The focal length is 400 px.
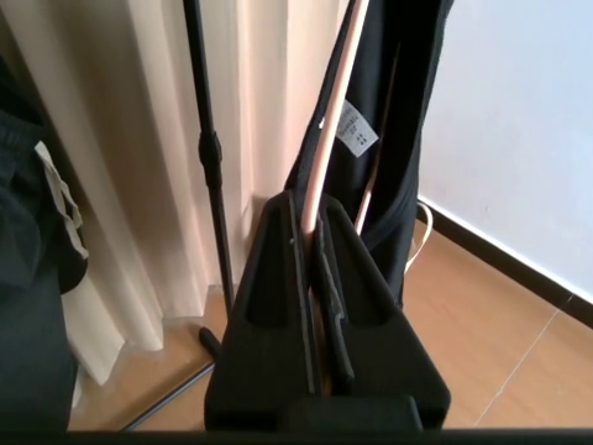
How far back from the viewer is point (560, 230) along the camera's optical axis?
4.213 ft

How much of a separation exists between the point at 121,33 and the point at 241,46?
0.857 ft

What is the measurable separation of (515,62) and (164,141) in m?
0.985

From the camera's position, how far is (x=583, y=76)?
41.86 inches

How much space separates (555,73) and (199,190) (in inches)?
38.85

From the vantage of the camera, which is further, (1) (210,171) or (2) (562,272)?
(2) (562,272)

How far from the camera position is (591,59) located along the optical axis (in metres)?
1.038

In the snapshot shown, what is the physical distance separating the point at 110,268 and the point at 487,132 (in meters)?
1.173

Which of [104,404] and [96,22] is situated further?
[104,404]

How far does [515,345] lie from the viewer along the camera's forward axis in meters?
1.296

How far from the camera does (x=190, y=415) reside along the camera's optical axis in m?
1.062

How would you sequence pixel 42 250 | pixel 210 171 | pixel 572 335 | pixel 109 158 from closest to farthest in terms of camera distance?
pixel 42 250
pixel 210 171
pixel 109 158
pixel 572 335

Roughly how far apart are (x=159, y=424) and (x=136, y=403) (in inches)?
3.52

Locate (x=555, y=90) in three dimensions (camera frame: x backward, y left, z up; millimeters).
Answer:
(-1123, -689, 352)

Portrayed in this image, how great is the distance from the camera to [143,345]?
3.754 feet

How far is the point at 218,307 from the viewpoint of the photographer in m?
1.307

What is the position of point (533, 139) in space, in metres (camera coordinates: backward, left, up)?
(-1.224, -0.688, 0.244)

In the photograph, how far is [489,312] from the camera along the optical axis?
1379mm

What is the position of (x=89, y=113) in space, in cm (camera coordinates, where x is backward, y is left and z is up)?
(-74.5, 39.2, 20.7)

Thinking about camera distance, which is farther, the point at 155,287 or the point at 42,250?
the point at 155,287

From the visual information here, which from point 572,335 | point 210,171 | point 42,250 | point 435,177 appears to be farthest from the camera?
point 435,177

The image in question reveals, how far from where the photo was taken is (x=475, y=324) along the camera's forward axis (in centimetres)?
133.9

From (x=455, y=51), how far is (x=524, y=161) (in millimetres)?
398
